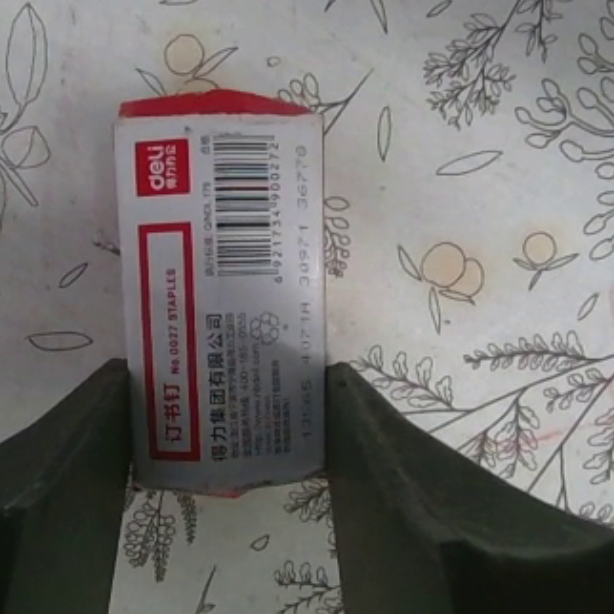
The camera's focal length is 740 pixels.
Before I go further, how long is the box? About 7.2 centimetres.
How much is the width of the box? About 3.6 centimetres.
